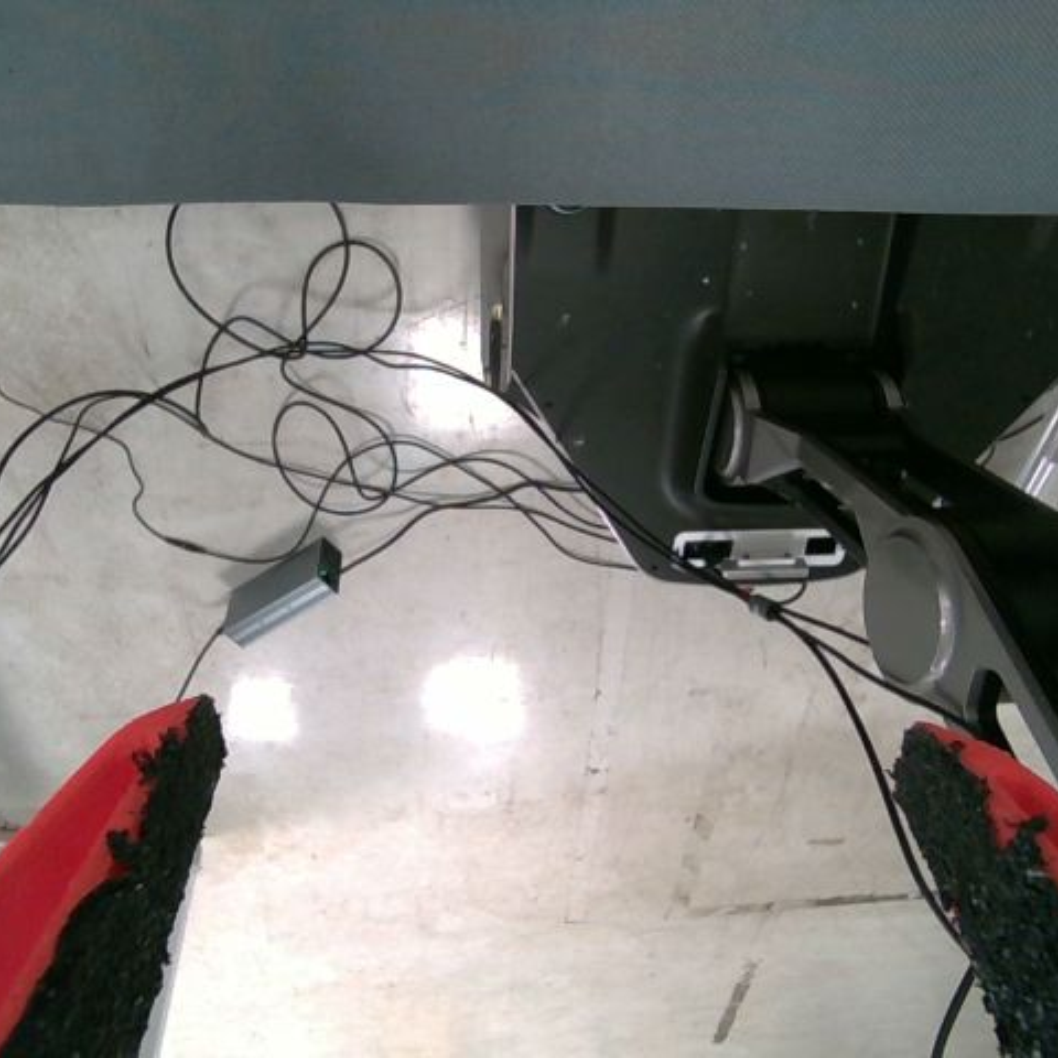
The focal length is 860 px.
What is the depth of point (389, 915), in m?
2.330
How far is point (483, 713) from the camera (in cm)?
176.9
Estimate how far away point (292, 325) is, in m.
1.182
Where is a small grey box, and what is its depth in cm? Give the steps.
Position in the image: (281, 598)
Endpoints: (221, 627), (341, 556)
Span in pixels = sqrt((341 - 221)^2 + (627 - 556)^2) = 139 px
True span: about 23.1 cm
Distance from the camera = focal length * true span / span in pixels = 860 * 23.1 / 139 = 142.9 cm
